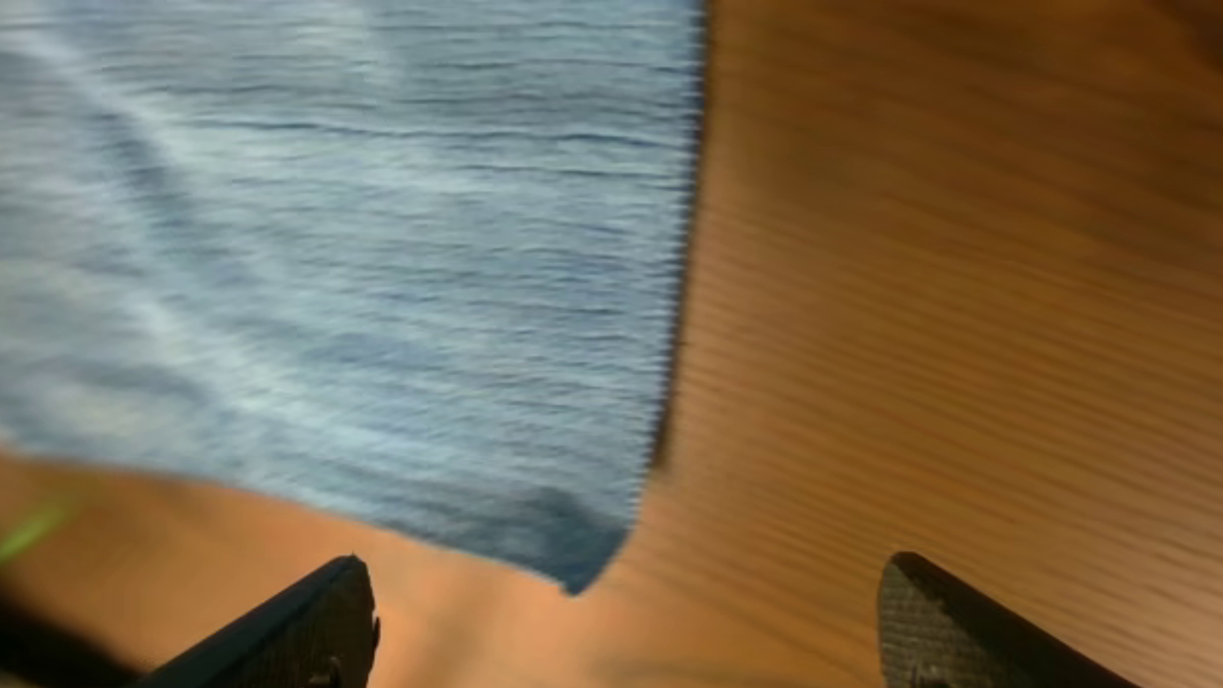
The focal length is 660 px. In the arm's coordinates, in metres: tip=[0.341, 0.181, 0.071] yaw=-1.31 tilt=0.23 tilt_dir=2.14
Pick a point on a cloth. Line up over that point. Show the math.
Cloth: at (330, 202)
Spot straight below the gripper: (692, 346)
Offset right in the image ≈ -0.096 m
Offset up in the image ≈ 0.030 m
Image right, in the arm's axes = (cos(yaw), sin(yaw)) = (cos(-1.31), sin(-1.31)) = (0.258, -0.966)
Image up, in the arm's axes = (-sin(yaw), cos(yaw)) = (0.966, 0.258)
Move = offset right × image right + offset up × image up = -0.096 × (0.258, -0.966) + 0.030 × (0.966, 0.258) = (0.004, 0.100) m
New position = tip + move = (0.341, 0.181) + (0.004, 0.100) = (0.345, 0.281) m
Distance to move = √(0.004² + 0.100²) = 0.100 m
Lined up to begin with (within 0.02 m)? 0.100 ≥ 0.02, so no
